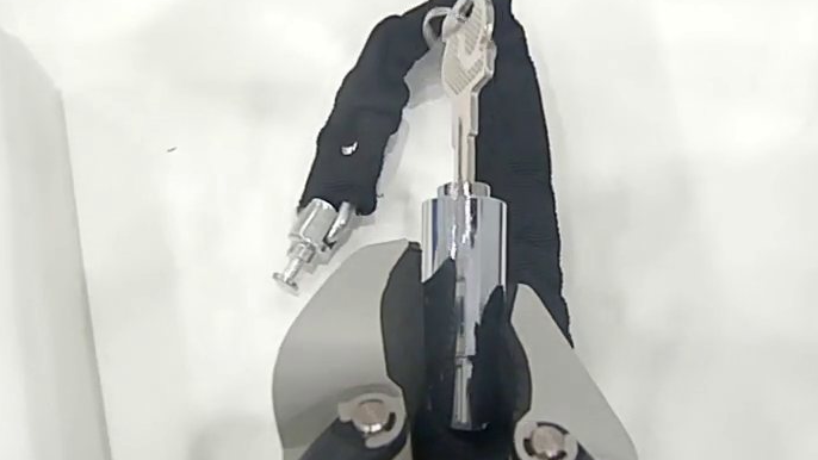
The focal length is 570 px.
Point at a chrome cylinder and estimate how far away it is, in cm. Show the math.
Location: (459, 221)
Edge pixels: (463, 185), (463, 429)
Size in the image = 429 - 185 = 244 px
Actual size ≈ 5.2 cm
Depth = focal length · actual size / size in the image = 570 · 5.2 / 244 = 12.1 cm
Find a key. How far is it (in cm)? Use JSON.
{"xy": [470, 24], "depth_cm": 13.1}
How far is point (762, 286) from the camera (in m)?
0.25
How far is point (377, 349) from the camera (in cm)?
10.0
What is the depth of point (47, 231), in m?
0.19
